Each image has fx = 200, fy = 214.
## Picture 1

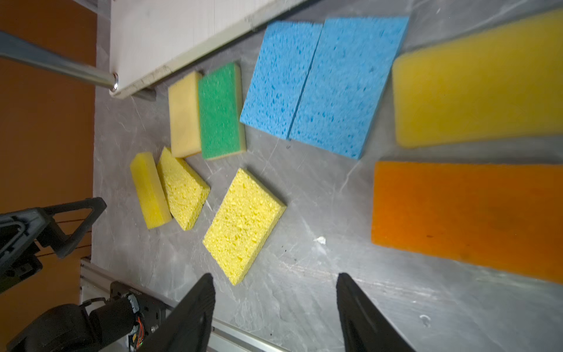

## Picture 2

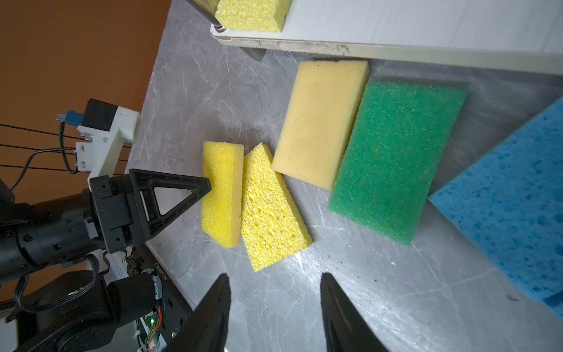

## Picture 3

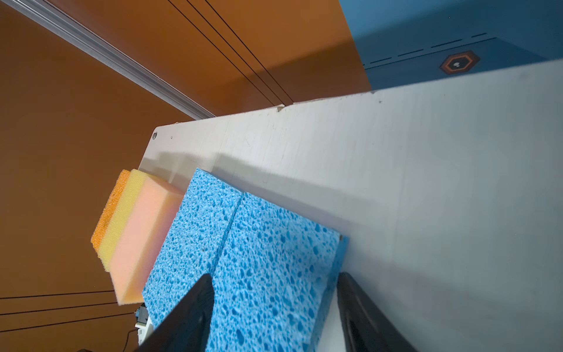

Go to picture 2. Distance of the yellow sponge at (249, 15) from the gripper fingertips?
198mm.
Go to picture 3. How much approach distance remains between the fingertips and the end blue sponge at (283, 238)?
Approx. 23mm.
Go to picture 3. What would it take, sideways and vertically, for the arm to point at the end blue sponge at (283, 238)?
Adjust 6mm right and 4mm up.
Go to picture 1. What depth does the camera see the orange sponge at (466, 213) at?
Approximately 141mm.
